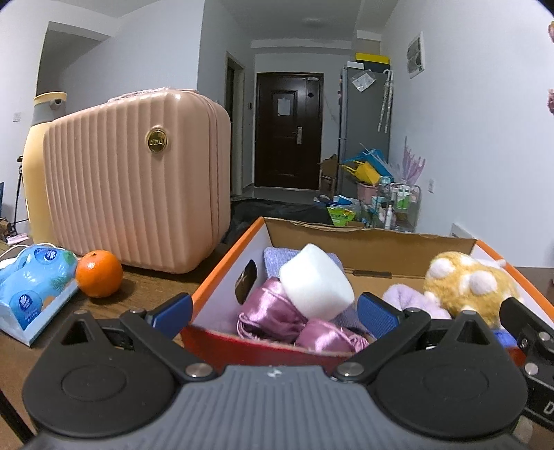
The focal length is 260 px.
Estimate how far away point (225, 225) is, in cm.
38.8
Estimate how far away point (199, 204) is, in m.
0.291
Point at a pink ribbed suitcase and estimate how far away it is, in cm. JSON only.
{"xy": [137, 168], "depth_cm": 26.4}
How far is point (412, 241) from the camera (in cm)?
31.8
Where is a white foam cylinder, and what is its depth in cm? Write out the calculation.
Position in the image: (314, 283)
Endpoints: (293, 258), (339, 313)
Size in the image = √((339 - 293)² + (313 - 258)²) = 72 px
Actual size ≈ 5.5 cm
Distance from the camera = focal length × actual size / size in the image = 260 × 5.5 / 72 = 19.9 cm
